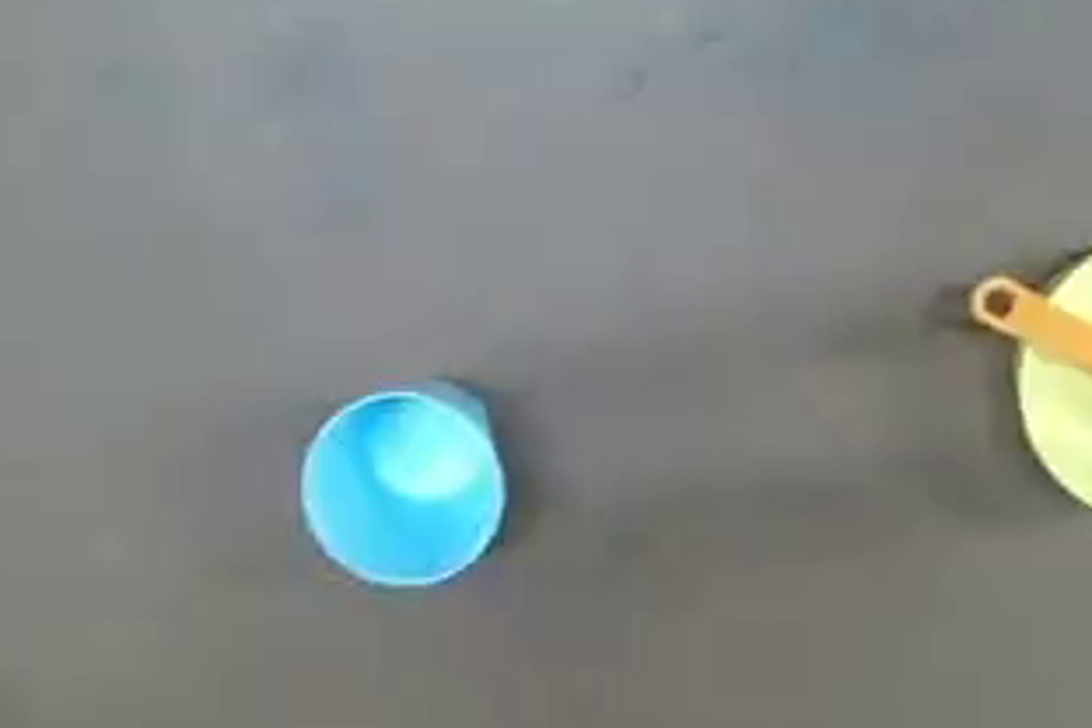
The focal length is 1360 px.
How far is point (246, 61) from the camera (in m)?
0.56
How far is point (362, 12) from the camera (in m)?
0.56
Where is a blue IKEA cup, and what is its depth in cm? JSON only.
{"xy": [407, 467], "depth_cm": 59.1}
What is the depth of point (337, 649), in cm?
61.5
